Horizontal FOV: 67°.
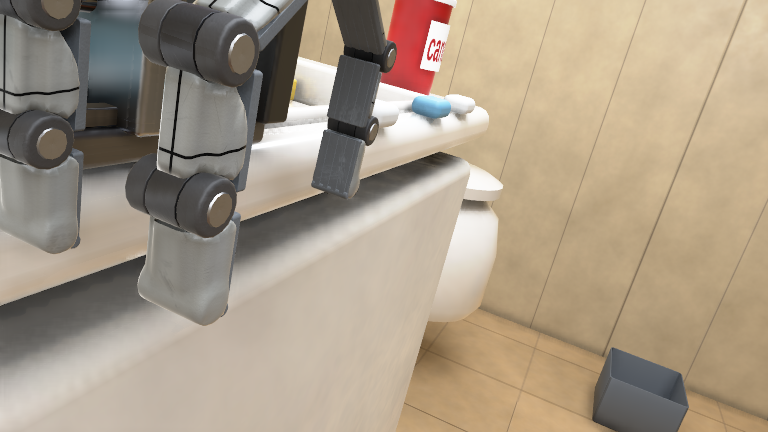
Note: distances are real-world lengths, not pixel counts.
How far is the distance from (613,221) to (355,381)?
1.630m

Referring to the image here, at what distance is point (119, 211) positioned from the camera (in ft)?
0.773

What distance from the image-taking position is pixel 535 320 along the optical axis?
7.308ft

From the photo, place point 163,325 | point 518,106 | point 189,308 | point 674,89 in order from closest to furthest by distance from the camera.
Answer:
point 189,308 → point 163,325 → point 674,89 → point 518,106

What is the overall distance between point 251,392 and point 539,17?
74.76 inches

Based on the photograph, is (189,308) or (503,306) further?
(503,306)

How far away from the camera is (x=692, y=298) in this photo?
6.567ft

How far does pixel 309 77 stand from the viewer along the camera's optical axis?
81.1cm

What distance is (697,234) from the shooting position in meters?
1.955

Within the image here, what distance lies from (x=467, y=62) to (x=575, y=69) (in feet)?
1.258

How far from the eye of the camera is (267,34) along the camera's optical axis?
0.131 meters

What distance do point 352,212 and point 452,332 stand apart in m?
1.621

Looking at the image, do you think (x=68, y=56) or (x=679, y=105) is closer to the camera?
(x=68, y=56)

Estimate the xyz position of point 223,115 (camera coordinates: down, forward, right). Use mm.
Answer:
(-22, 129, -36)

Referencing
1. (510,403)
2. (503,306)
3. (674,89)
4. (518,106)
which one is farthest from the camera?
(503,306)

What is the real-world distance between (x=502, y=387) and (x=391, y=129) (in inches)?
57.33

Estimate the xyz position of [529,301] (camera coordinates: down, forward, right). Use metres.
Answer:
(0.330, 2.221, 0.562)

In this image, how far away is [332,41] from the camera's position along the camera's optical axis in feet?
7.572

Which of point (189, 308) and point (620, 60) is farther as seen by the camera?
point (620, 60)

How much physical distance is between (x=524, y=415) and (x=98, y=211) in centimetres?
165.0

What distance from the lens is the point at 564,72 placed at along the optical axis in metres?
2.009

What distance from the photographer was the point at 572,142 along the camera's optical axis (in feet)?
6.711

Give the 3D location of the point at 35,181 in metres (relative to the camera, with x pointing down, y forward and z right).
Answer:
(-0.009, 0.155, -0.094)
